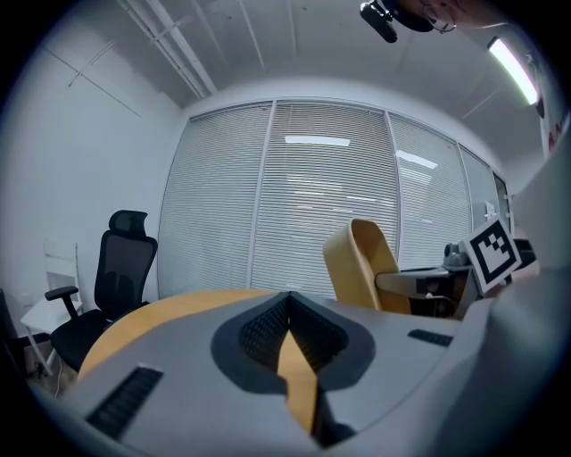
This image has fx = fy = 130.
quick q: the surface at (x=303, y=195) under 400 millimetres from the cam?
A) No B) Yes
A
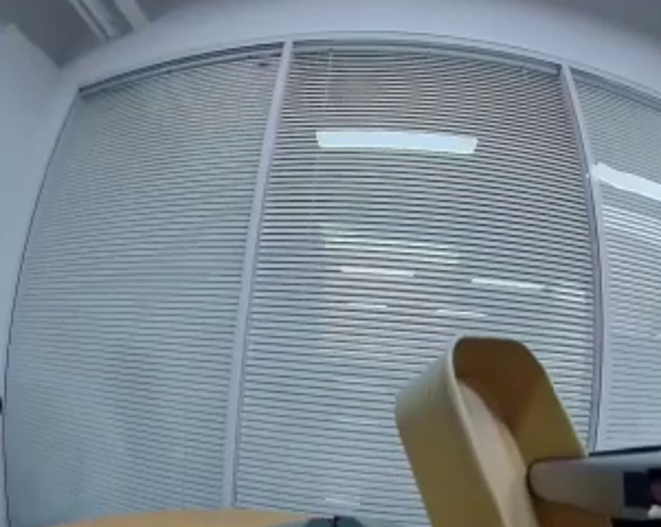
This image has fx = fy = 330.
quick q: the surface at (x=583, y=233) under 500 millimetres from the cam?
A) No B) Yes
A
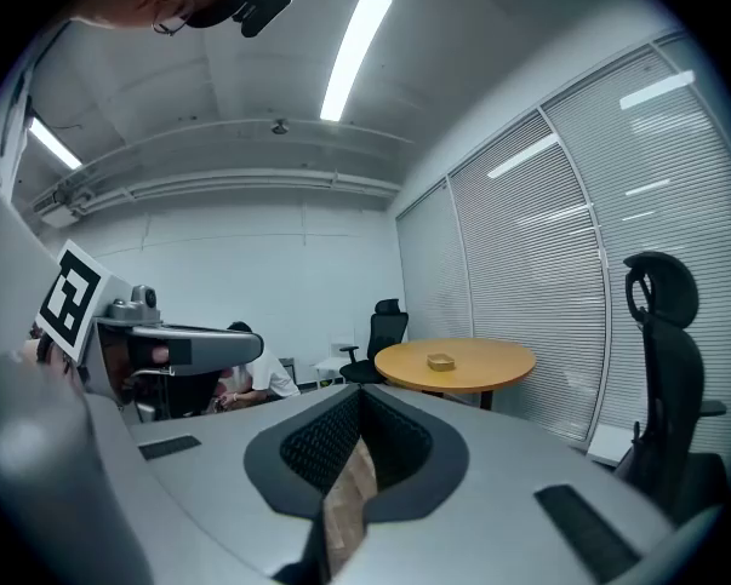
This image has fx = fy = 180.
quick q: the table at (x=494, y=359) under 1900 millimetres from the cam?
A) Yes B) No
A
